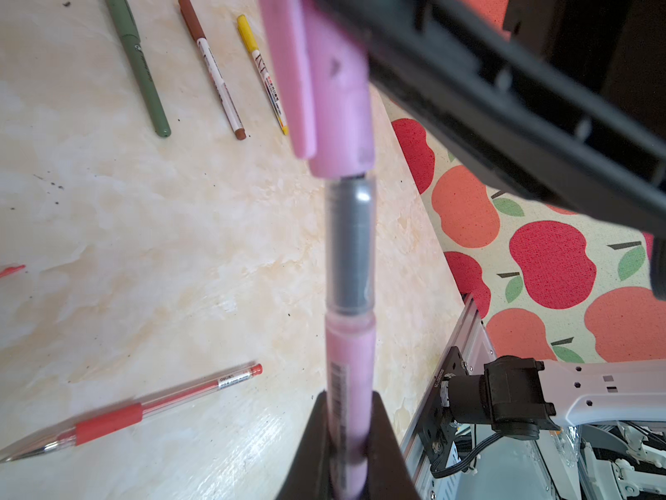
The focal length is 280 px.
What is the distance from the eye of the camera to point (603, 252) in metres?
0.522

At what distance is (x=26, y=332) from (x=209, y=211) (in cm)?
13.2

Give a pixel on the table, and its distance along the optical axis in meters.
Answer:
(126,225), 0.206 meters

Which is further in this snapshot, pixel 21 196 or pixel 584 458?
pixel 584 458

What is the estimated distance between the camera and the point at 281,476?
9.17 inches

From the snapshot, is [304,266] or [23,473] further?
[304,266]

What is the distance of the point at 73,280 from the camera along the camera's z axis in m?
0.179

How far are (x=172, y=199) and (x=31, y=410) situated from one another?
0.470 feet

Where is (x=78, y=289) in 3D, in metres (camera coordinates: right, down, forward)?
(-0.155, 0.022, 0.179)

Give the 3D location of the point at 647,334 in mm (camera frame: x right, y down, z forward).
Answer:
(612, 153, 517)

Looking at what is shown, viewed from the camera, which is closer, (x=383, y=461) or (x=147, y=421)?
(x=383, y=461)

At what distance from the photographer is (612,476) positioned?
92.6 cm

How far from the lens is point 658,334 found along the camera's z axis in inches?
19.99

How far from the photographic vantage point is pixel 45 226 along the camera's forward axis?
0.176m

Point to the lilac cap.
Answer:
[338, 99]

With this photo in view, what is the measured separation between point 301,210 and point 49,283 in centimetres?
22.0

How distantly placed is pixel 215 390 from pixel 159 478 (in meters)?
0.051

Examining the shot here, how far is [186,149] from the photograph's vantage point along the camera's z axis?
0.840 ft

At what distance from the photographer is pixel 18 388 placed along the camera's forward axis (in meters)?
0.153

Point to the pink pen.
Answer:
(351, 346)
